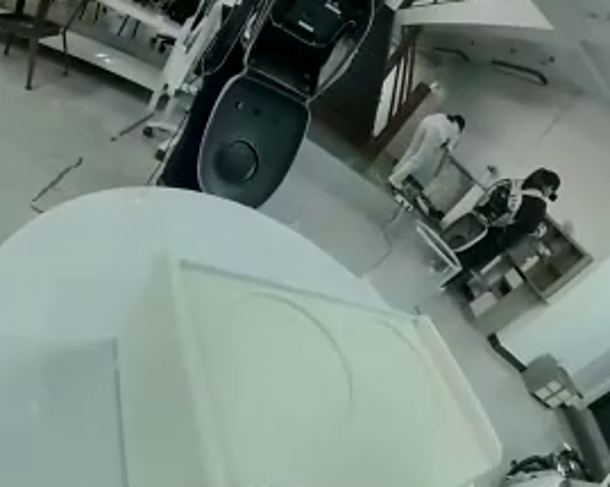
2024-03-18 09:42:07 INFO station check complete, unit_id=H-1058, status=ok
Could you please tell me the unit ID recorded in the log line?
The unit ID recorded is H-1058.

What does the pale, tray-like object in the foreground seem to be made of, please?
It seems to be made of plastic.

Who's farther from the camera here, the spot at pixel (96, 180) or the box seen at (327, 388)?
the spot at pixel (96, 180)

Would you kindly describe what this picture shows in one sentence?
A tilted indoor view shows a pale tray-like object on a rounded white surface in front, a dark object with a rounded panel behind it, and two people bending over in the background.

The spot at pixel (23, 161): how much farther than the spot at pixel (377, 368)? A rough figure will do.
The gap is 102 centimetres.

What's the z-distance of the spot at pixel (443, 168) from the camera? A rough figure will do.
About 505 centimetres from the camera.

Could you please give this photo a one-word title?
Workspace

